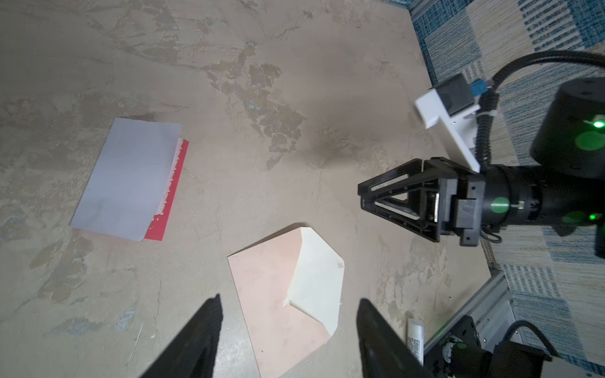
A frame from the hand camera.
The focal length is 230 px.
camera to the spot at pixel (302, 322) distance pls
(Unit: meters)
0.340
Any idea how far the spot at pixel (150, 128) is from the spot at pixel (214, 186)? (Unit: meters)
0.103
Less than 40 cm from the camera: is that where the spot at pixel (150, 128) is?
Yep
